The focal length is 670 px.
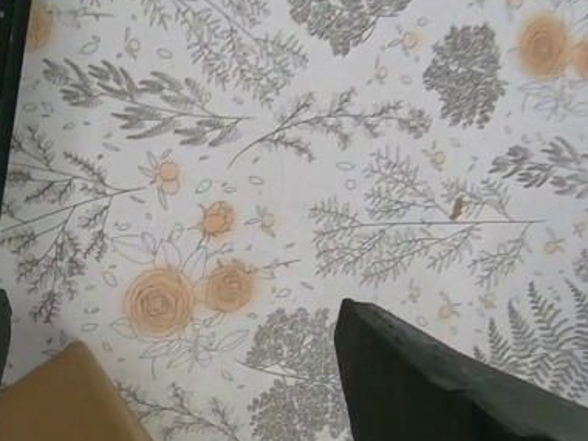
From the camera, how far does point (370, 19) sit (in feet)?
1.295

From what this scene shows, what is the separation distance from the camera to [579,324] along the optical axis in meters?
0.491

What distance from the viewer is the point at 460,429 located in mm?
89

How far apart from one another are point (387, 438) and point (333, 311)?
0.943 feet

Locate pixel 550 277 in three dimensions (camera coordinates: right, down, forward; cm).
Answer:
(16.6, 3.8, 47.4)

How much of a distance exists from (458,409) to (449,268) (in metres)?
0.355

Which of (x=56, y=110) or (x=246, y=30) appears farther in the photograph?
(x=246, y=30)

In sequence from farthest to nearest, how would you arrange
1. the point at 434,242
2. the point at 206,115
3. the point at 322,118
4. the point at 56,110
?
the point at 434,242, the point at 322,118, the point at 206,115, the point at 56,110

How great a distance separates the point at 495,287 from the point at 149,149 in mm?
245

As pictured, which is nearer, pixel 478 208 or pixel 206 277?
pixel 206 277

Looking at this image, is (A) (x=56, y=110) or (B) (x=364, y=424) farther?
(A) (x=56, y=110)

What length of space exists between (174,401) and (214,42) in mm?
199

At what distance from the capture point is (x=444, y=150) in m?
0.427

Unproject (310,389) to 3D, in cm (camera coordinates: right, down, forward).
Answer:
(0.8, 10.1, 40.4)

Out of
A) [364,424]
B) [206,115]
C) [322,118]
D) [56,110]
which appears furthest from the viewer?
[322,118]

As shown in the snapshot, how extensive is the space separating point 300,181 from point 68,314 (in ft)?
0.490

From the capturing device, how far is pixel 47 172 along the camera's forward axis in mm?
323

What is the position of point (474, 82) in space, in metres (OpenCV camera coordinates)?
(0.107, -0.084, 0.431)

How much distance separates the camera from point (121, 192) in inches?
13.43

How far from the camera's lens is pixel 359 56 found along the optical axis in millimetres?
394

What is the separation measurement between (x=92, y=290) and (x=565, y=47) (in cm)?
33.4

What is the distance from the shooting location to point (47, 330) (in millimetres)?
331

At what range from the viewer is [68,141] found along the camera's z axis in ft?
1.071
